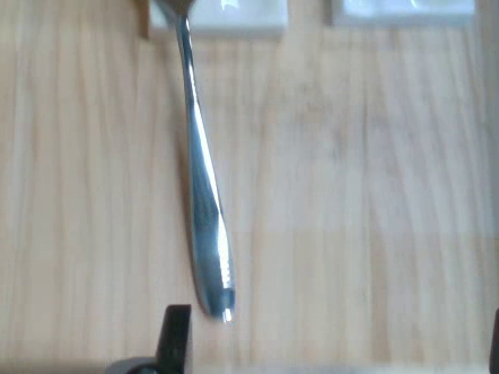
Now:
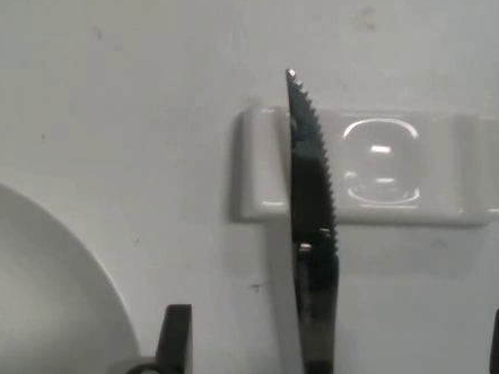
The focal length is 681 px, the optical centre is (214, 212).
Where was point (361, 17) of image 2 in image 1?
out of view
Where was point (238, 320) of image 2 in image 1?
out of view
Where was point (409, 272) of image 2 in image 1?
out of view
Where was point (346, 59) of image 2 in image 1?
out of view
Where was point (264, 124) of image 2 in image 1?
out of view
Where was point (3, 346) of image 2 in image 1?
out of view
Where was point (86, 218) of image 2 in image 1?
out of view
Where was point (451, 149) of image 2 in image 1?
out of view
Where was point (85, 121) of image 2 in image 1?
out of view
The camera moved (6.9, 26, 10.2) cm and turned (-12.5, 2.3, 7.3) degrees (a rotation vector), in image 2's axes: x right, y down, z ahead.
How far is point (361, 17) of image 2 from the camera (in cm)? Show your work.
Same point in image 1: out of view, so can't triangulate
Depth ≈ 27.2 cm
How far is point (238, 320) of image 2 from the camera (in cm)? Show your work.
Same point in image 1: out of view, so can't triangulate
Depth ≈ 26.5 cm
